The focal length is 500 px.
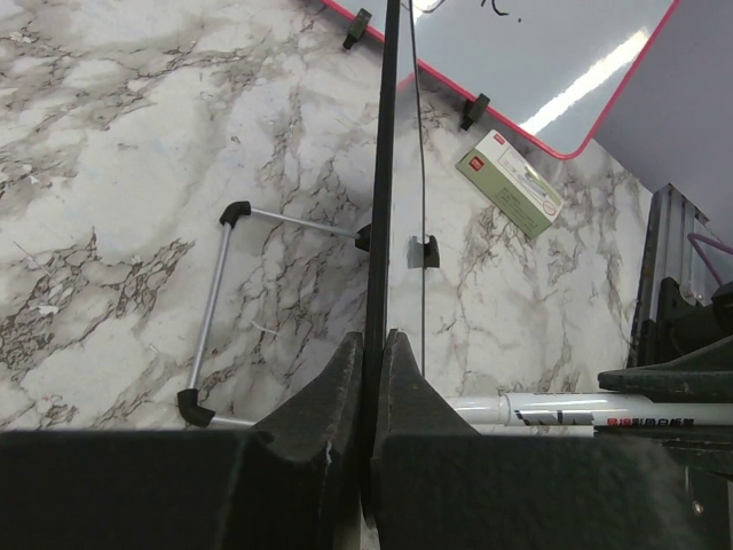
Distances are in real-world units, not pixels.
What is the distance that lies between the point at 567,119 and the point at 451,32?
157mm

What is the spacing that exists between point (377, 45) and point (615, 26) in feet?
0.847

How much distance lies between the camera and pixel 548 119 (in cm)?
53.5

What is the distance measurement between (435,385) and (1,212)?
29.5 cm

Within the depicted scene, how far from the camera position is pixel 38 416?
25.5 centimetres

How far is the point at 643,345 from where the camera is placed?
0.511m

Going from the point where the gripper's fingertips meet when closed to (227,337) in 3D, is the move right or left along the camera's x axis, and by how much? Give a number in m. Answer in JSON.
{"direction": "left", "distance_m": 0.090}

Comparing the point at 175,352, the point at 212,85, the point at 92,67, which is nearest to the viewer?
the point at 175,352

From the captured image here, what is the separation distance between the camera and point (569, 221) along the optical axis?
566 mm

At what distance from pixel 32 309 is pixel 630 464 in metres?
0.314

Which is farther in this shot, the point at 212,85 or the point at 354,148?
the point at 354,148

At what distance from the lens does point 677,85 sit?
2.137 feet

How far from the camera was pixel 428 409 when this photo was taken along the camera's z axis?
8.8 centimetres

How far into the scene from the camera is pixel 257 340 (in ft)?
1.068

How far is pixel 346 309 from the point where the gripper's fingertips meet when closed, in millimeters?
219

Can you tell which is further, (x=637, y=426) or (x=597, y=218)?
(x=597, y=218)

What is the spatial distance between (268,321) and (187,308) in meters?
0.051

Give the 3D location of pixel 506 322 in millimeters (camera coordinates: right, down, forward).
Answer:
(127, 43, 439)

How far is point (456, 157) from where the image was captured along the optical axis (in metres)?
0.521

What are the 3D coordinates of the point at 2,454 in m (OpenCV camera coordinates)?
(-0.025, 0.012, 0.036)

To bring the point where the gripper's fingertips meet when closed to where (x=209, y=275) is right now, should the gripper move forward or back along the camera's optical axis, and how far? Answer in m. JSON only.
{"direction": "forward", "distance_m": 0.183}

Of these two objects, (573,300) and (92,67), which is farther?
(573,300)

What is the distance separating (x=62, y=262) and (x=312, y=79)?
0.280 metres

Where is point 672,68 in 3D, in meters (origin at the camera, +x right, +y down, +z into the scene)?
(0.415, -0.280, 0.641)

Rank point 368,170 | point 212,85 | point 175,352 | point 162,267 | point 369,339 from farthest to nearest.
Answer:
point 368,170 > point 212,85 > point 162,267 > point 175,352 > point 369,339

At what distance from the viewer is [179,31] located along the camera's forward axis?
42.4cm

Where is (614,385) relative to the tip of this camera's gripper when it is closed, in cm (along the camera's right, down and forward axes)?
(7.5, 1.4, 0.1)
